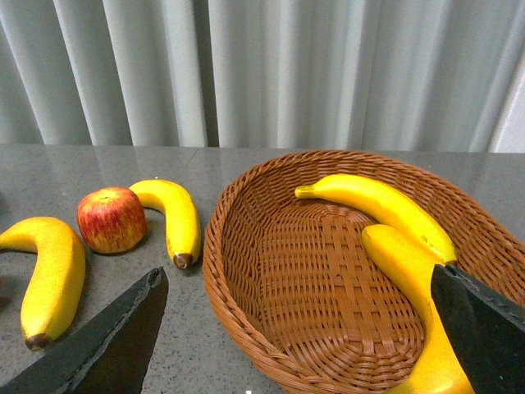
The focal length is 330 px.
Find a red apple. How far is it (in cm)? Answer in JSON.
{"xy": [110, 213], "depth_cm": 33.5}
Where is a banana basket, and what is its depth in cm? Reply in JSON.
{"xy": [298, 295], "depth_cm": 28.9}
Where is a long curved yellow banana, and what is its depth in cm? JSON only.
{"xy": [52, 297], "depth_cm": 25.8}
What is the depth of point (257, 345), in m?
0.18
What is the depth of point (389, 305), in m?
0.28
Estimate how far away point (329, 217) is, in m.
0.39
